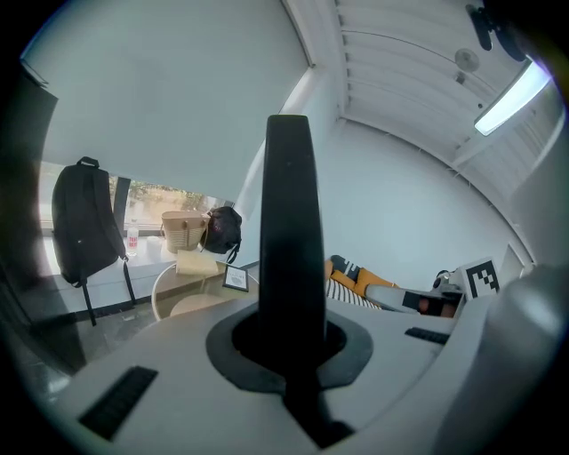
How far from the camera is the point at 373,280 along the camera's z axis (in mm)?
1659

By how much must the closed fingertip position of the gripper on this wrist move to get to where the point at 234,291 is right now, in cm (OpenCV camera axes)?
(-30.3, 32.7, 60.9)

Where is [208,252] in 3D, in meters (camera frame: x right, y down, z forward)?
(-0.657, 0.228, 1.061)

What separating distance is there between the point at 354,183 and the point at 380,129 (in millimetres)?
1120

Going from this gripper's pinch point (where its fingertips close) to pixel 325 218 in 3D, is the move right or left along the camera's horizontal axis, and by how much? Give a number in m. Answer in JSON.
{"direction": "right", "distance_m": 0.663}

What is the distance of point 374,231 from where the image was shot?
1.87 m

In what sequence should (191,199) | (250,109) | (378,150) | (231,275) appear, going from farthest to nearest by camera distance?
(378,150)
(191,199)
(250,109)
(231,275)

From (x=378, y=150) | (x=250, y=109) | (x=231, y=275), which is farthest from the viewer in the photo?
(x=378, y=150)

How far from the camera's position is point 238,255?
1444 mm

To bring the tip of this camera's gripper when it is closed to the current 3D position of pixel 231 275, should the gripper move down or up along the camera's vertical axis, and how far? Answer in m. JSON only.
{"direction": "down", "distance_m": 0.270}

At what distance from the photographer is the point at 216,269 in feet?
2.44

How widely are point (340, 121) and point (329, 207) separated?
1.67 m

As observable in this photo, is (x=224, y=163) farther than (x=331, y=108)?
No

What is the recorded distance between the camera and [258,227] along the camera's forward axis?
152.1cm

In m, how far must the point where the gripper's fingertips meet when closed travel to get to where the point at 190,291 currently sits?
0.72

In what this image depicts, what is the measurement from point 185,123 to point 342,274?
2371 millimetres

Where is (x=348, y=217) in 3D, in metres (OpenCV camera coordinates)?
(1.008, -0.146, 2.013)

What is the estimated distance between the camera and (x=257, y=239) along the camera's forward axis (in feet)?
5.38

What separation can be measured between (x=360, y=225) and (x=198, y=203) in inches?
87.61

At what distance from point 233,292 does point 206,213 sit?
698mm

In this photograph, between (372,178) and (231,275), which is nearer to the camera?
(231,275)

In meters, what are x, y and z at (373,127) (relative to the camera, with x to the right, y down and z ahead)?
(1.567, -1.742, 1.784)

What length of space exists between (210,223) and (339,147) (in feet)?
7.60

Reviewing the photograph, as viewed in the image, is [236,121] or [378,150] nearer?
[236,121]

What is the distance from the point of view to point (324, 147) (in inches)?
81.61

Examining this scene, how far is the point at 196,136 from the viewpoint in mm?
708

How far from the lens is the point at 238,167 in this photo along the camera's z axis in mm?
1167
